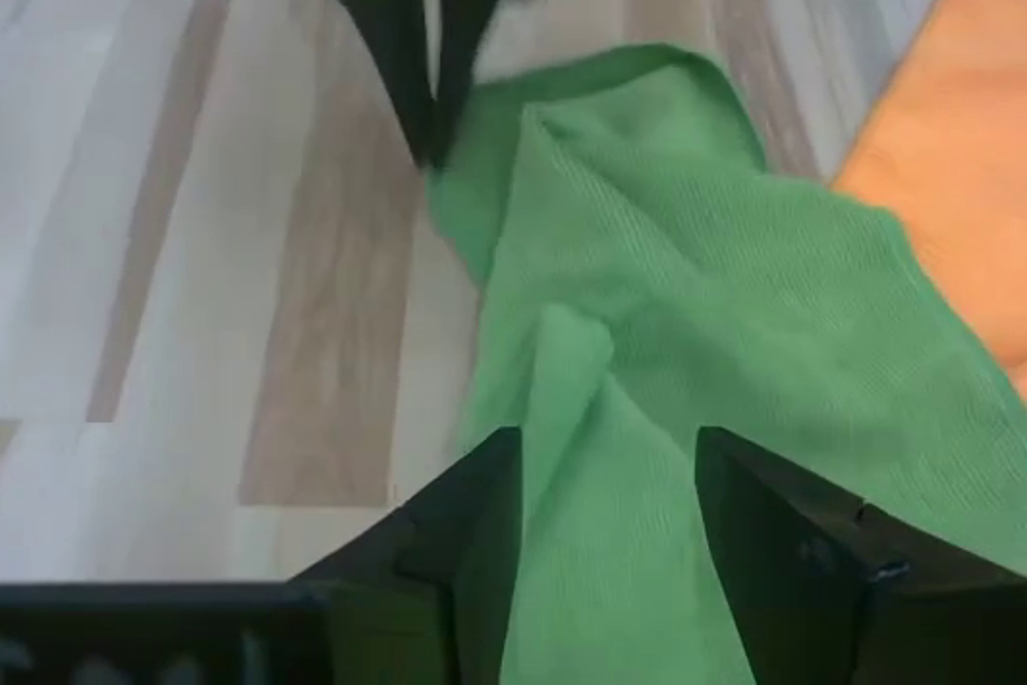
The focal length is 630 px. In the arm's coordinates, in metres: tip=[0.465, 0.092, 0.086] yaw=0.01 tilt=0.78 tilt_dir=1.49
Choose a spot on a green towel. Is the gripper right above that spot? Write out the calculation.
Green towel: at (703, 319)
Where the gripper would land: (558, 522)
Offset right in the picture ≈ 0.051 m
Offset up in the picture ≈ 0.067 m
Picture right, in the arm's axes = (cos(yaw), sin(yaw)) = (cos(0.01), sin(0.01)) = (1.000, 0.010)
Picture up, in the arm's axes = (-sin(yaw), cos(yaw)) = (-0.010, 1.000)
Move = offset right × picture right + offset up × picture up = 0.051 × (1.000, 0.010) + 0.067 × (-0.010, 1.000) = (0.050, 0.068) m
Target = tip + move = (0.465, 0.092) + (0.050, 0.068) = (0.515, 0.160) m
Distance to move = √(0.050² + 0.068²) = 0.084 m
Lined up (within 0.02 m)? 0.084 ≥ 0.02, so no
